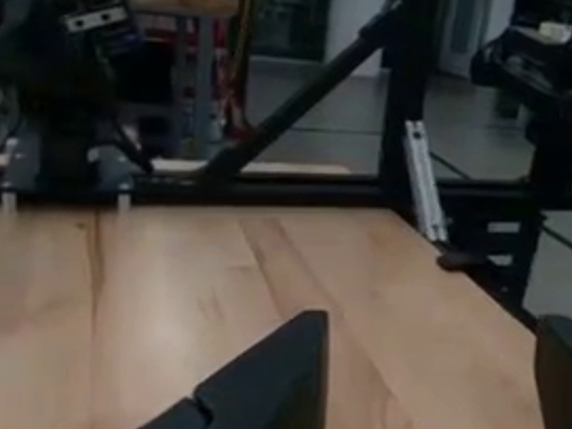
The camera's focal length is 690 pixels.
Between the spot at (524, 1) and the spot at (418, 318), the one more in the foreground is the spot at (418, 318).
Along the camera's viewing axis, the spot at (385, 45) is 765 mm out.
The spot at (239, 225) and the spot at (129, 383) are 308 mm apart.
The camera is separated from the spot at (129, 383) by 440 mm.
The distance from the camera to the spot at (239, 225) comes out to 728 mm.
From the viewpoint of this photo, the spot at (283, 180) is 830 mm away.
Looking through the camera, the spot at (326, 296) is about 578 mm away.
